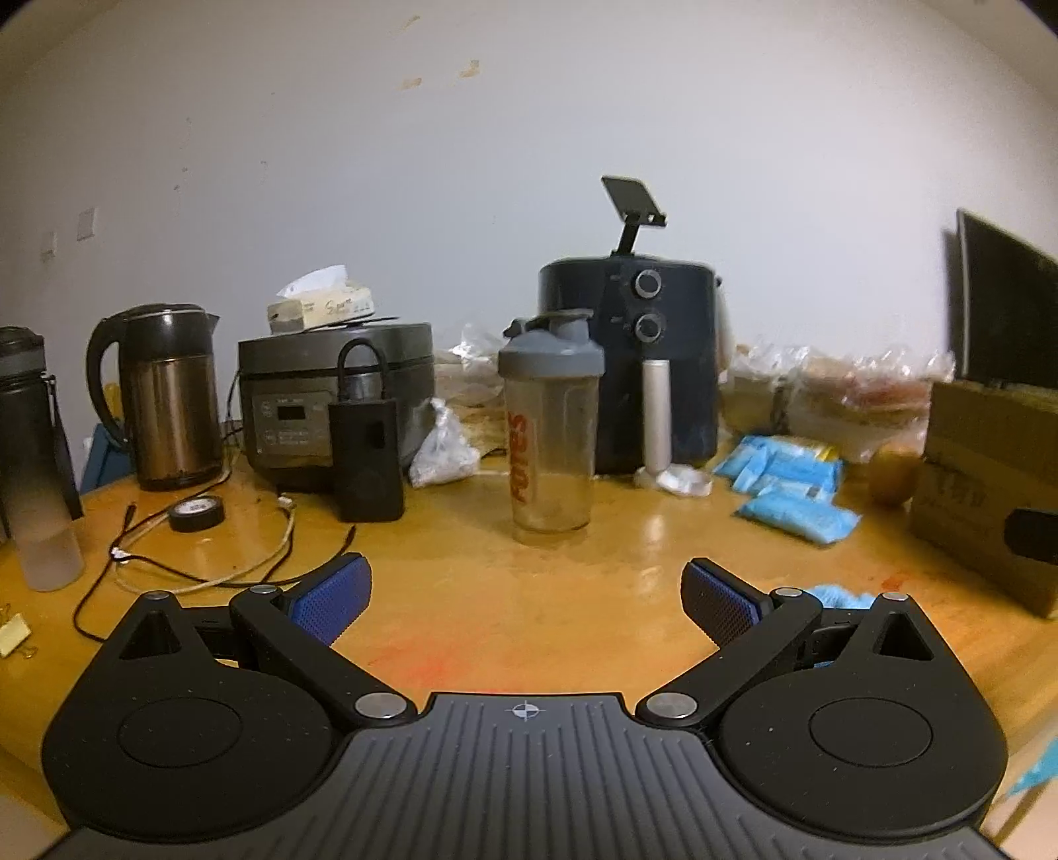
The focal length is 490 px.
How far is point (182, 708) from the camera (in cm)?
4.8
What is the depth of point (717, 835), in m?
0.034
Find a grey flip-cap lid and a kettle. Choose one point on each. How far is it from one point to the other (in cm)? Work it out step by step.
Grey flip-cap lid: pixel (553, 344), depth ≈ 40.6 cm
Kettle: pixel (170, 437), depth ≈ 58.7 cm
Gap across the image ≈ 54.7 cm
Depth gap = 58.7 - 40.6 = 18.1 cm
Straight-line distance = sqrt(gap across the image^2 + depth gap^2) = sqrt(54.7^2 + 18.1^2) = 57.6 cm
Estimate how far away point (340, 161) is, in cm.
96.0
